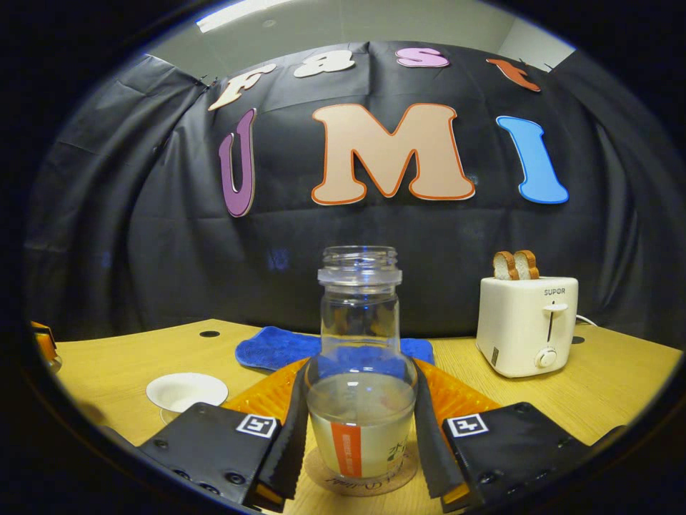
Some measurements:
- How far does the bottle at pixel [359, 371] lie from the point of view of this shot?
- ~96 mm.
- Compute the depth of point [283, 121] in camera coordinates.
- ~553 mm.
- Work out how far point [303, 337] is from the camera's viewpoint.
- ~445 mm.
- Estimate the camera's range to point [276, 138].
- ~556 mm.
